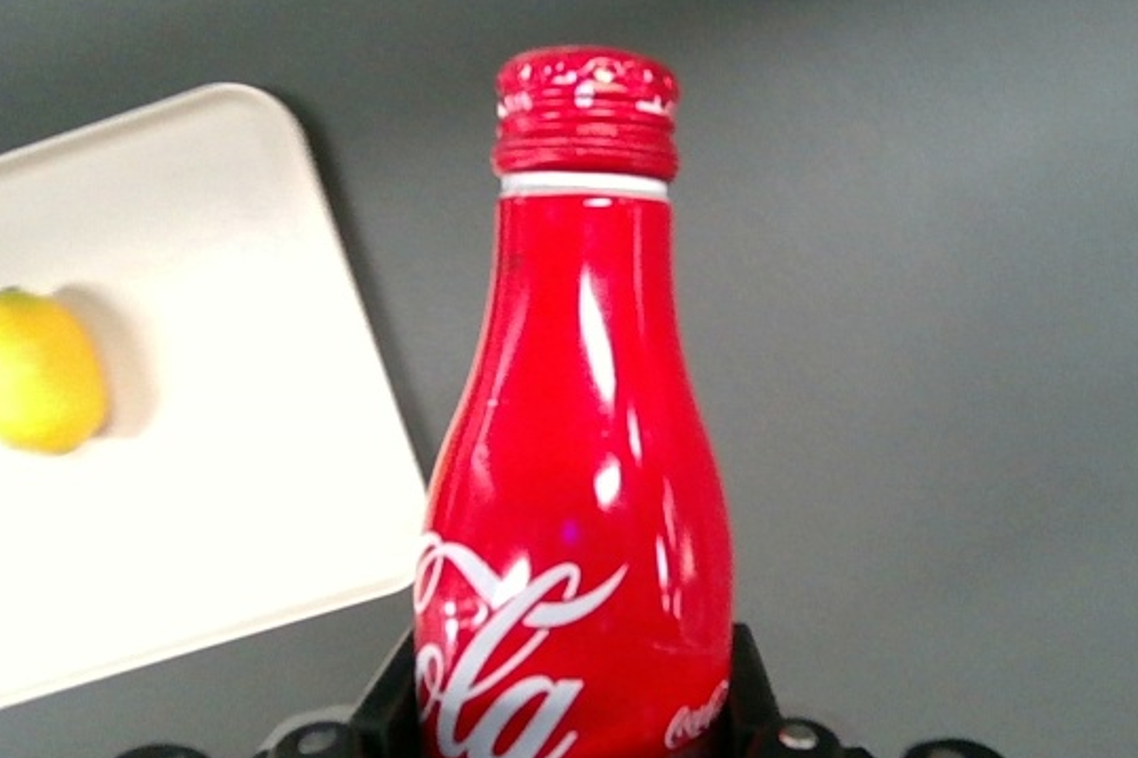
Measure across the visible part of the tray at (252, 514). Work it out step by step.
Actual size ≈ 27.0 cm
Opposite edges: (42, 141), (192, 650)
Size in pixels = √((192 − 42)² + (650 − 141)²) = 531 px
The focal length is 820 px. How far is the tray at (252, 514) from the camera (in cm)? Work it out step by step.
Depth = focal length × actual size ÷ size in pixels = 820 × 27.0 ÷ 531 = 41.7 cm
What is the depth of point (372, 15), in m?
0.392
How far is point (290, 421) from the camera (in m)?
0.417
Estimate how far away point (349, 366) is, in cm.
41.3
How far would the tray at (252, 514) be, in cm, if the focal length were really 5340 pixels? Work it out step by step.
Depth = focal length × actual size ÷ size in pixels = 5340 × 27.0 ÷ 531 = 271.5 cm
